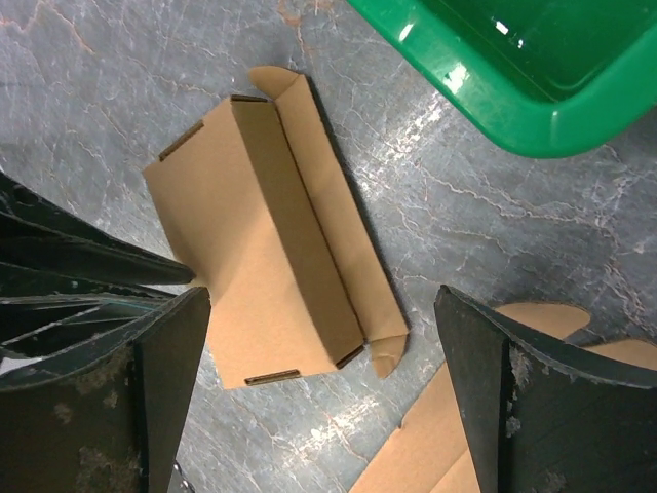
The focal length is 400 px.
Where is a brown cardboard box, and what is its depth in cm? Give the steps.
Pixel: (259, 215)
Edge pixels: (216, 108), (321, 372)
Span in the image = √((321 − 216)² + (372 − 108)²) = 284 px
True span ≈ 12.8 cm
Depth = focal length × true span ÷ span in the image = 400 × 12.8 ÷ 284 = 18.0 cm
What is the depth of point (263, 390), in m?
0.24
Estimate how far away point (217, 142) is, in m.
0.18
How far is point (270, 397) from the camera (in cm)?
24.1
